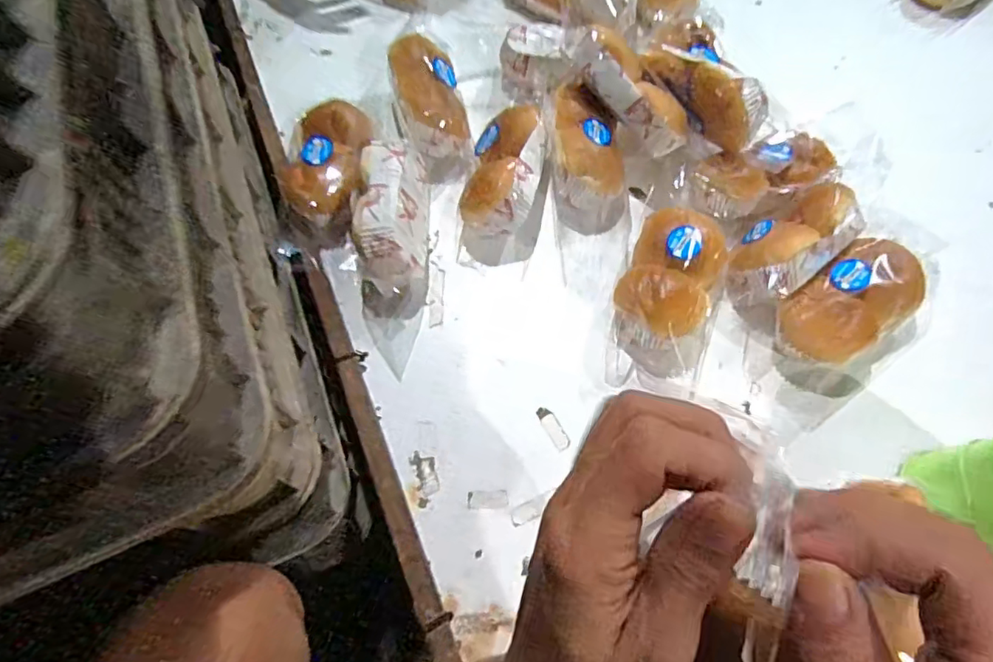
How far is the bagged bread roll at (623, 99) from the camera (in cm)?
56.1
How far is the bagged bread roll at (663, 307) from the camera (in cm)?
49.9
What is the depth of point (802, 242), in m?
0.483
